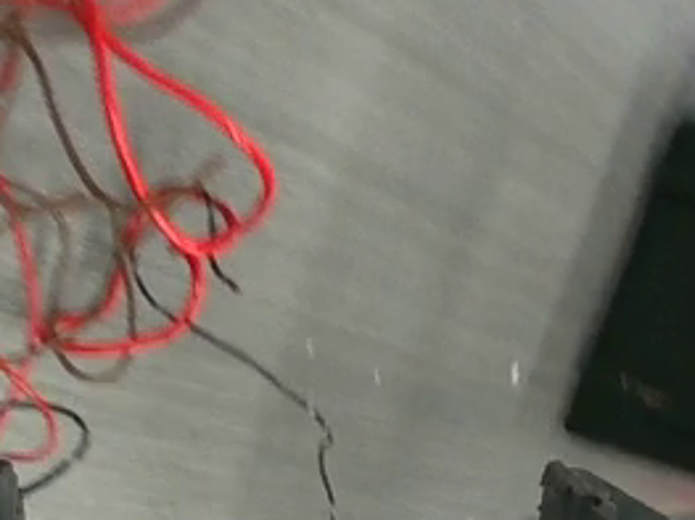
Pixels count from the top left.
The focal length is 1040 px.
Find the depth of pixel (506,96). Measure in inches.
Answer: Its depth is about 14.2 inches.
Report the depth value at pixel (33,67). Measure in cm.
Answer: It's roughly 23.5 centimetres from the lens.
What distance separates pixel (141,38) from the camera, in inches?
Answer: Around 10.0 inches.
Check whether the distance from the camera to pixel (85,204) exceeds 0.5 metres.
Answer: no
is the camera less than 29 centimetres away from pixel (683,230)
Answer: no
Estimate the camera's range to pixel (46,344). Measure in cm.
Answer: The camera is 25.0 centimetres from pixel (46,344).
